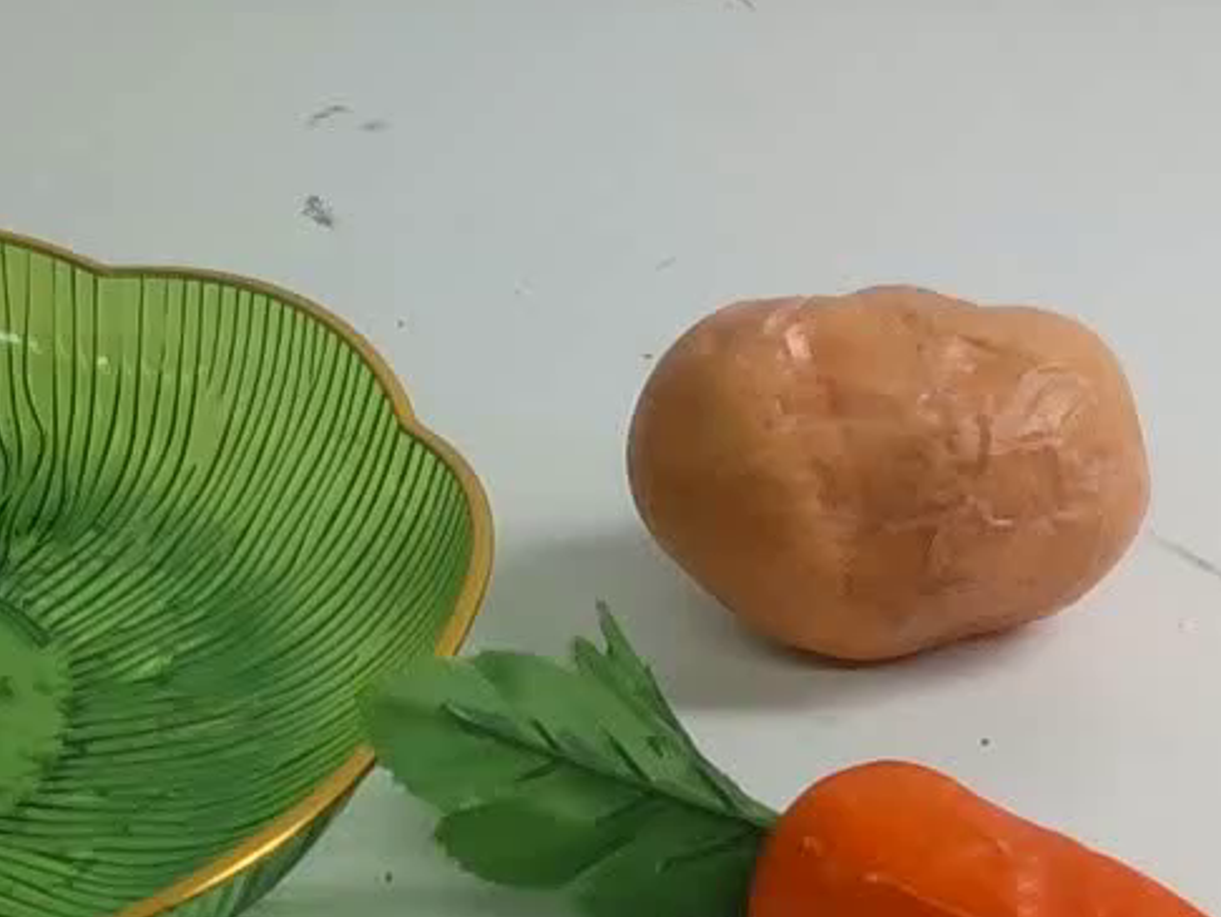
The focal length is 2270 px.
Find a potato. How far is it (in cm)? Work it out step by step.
Position in the image: (885, 455)
Endpoints: (634, 499), (1141, 446)
Size in pixels = √((1141 − 634)² + (499 − 446)²) = 510 px
Actual size ≈ 9.1 cm
Depth = focal length × actual size / size in pixels = 2270 × 9.1 / 510 = 40.5 cm
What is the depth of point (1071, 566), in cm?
41.4
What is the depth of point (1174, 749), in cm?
41.1
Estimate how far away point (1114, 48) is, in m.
0.731
